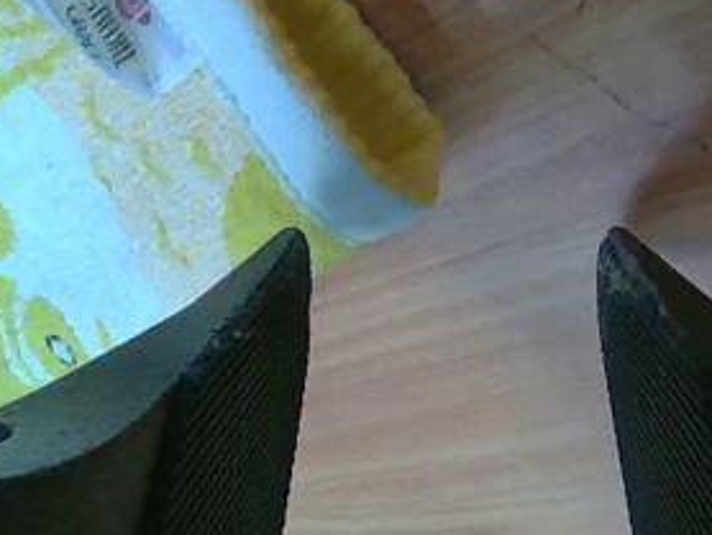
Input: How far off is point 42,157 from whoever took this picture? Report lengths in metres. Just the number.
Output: 0.21
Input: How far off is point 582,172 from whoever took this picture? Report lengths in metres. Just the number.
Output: 0.14
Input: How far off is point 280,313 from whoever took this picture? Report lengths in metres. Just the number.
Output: 0.13
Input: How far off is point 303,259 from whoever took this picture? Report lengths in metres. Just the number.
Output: 0.14
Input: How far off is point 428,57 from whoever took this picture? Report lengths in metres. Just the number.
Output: 0.15
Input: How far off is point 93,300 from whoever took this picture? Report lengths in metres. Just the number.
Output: 0.23
